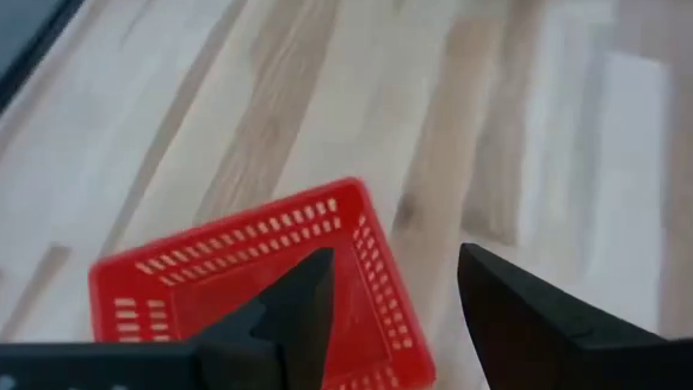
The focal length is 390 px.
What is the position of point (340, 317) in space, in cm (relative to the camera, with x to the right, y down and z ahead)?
(-0.4, 7.6, 24.0)

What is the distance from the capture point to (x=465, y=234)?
0.260 metres

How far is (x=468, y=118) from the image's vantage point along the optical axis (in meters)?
0.295

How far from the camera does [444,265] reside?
25.2 cm

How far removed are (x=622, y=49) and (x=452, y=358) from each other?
0.292 meters

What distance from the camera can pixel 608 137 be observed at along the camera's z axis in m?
0.286

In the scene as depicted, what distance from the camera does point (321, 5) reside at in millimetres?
346

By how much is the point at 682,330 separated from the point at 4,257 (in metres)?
0.445

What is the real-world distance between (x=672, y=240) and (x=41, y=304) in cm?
42.0

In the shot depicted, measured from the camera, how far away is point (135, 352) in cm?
3.6

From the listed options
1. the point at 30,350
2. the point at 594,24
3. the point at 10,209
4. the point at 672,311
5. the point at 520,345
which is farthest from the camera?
the point at 594,24

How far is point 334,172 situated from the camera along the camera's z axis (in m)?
0.281

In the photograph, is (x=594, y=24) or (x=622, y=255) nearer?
(x=622, y=255)

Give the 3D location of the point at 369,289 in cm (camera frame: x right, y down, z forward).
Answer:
(1.5, 6.0, 24.6)

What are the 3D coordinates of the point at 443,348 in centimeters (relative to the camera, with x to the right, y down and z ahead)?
(5.9, 9.3, 23.2)

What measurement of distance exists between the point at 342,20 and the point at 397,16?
48mm

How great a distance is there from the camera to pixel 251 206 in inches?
10.74

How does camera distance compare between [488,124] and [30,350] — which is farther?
[488,124]

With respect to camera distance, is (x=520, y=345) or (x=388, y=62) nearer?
(x=520, y=345)

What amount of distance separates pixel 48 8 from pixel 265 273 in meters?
0.318

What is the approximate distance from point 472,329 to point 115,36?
38.1 cm

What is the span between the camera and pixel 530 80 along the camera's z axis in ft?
1.011

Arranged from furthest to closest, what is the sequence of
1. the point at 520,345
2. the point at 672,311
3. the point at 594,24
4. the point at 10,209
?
the point at 594,24 → the point at 10,209 → the point at 672,311 → the point at 520,345
